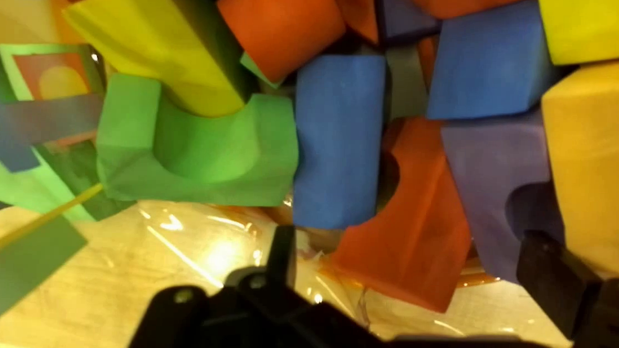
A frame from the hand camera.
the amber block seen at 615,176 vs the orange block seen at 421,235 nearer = amber block
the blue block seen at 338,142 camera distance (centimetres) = 16.1
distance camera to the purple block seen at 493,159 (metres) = 0.140
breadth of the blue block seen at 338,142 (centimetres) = 3.3
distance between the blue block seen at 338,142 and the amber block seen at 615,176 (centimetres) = 9.2
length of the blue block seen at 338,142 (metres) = 0.070
